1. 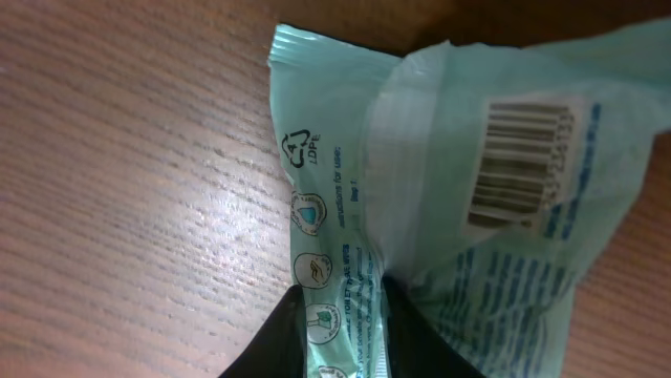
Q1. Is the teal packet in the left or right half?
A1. Right

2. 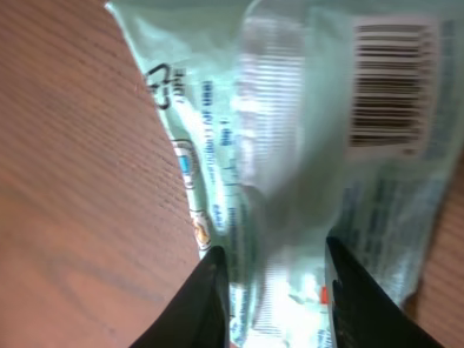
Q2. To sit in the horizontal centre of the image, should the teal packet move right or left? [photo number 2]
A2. Left

